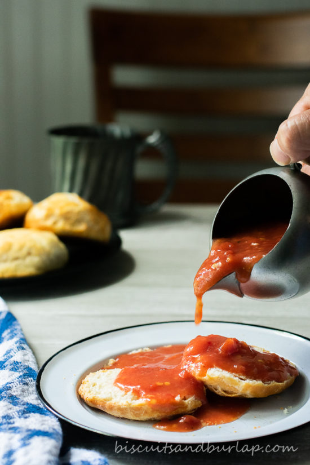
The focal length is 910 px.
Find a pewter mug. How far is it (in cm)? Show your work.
Pixel: (107, 167)
Edge pixels: (49, 149), (172, 187)
Size in pixels = √((172 - 49)² + (187 - 149)²) = 129 px
Real size ≈ 12.2 cm
Distance from the camera = focal length × real size / size in pixels = 910 × 12.2 / 129 = 86.1 cm
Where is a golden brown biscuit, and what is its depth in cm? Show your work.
Pixel: (129, 401)
Edge pixels: (79, 387), (194, 410)
Size in pixels = √((194 - 79)² + (410 - 387)²) = 117 px
Real size ≈ 6.5 cm
Distance from the camera = focal length × real size / size in pixels = 910 × 6.5 / 117 = 50.6 cm
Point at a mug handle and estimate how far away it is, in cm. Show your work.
Pixel: (171, 165)
Edge pixels: (155, 211), (163, 133)
Size in pixels = √((163 - 155)² + (211 - 133)²) = 78 px
Real size ≈ 7.7 cm
Distance from the camera = focal length × real size / size in pixels = 910 × 7.7 / 78 = 89.8 cm
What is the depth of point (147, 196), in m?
1.155
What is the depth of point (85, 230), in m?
0.743
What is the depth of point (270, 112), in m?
1.173
